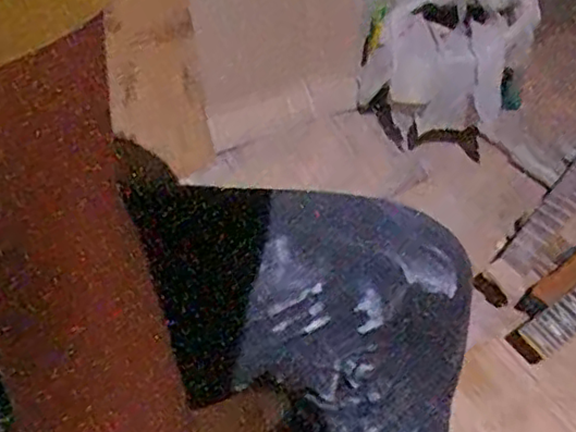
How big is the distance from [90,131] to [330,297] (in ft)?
0.575

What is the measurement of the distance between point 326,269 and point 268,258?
0.122 ft

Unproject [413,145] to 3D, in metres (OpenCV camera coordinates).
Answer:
(0.240, -0.136, 1.290)

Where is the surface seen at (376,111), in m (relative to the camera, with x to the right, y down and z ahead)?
(0.172, -0.203, 1.319)

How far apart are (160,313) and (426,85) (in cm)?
92.8

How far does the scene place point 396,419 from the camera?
0.458 metres

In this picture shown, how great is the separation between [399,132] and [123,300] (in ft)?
3.099

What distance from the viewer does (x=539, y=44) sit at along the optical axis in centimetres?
128.9

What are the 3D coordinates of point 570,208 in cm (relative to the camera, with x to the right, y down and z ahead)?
(47.4, -1.3, 111.3)

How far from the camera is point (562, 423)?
3.132ft

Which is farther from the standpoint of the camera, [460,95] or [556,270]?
[460,95]

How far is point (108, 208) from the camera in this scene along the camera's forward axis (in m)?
0.425

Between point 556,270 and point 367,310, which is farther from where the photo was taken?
point 556,270

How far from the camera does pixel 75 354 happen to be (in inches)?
16.78

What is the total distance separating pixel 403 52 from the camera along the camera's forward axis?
1261 millimetres

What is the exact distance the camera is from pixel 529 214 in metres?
1.136

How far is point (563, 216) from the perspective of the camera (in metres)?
1.109

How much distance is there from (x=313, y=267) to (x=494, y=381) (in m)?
0.670

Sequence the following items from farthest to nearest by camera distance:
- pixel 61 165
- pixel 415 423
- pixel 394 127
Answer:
pixel 394 127
pixel 415 423
pixel 61 165

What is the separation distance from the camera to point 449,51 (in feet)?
3.953

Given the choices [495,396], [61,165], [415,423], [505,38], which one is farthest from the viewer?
[505,38]

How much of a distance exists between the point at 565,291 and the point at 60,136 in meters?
0.829

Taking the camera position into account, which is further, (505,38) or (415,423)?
(505,38)
